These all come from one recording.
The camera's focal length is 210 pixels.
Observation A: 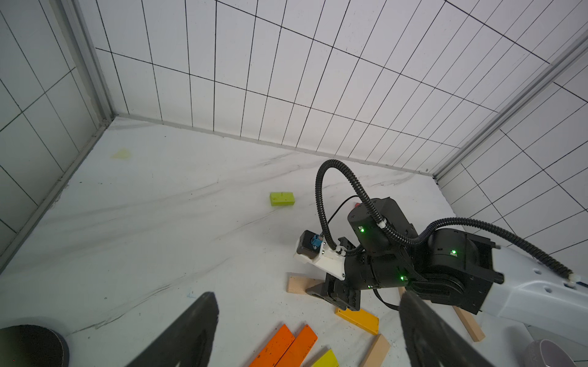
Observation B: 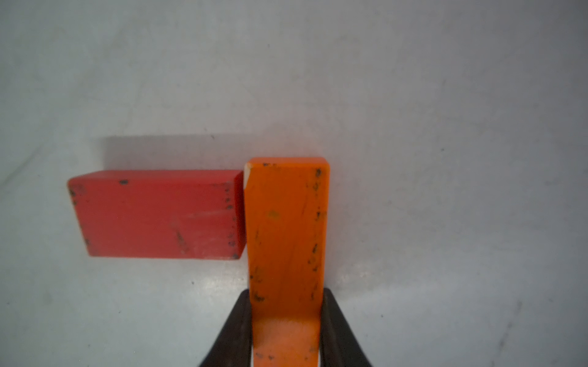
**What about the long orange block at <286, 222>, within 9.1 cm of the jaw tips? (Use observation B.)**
yes

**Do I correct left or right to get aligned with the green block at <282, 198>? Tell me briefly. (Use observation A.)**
The green block at <282, 198>? left.

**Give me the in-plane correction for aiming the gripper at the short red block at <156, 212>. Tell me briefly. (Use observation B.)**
4.6 cm to the left and 4.7 cm up.

